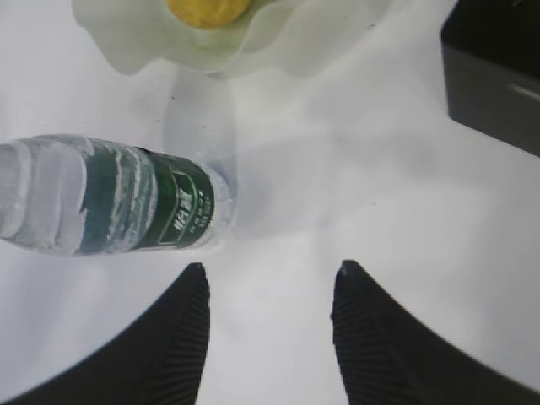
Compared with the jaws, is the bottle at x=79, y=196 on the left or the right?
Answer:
Left.
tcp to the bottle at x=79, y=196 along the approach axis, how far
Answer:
62 millimeters.
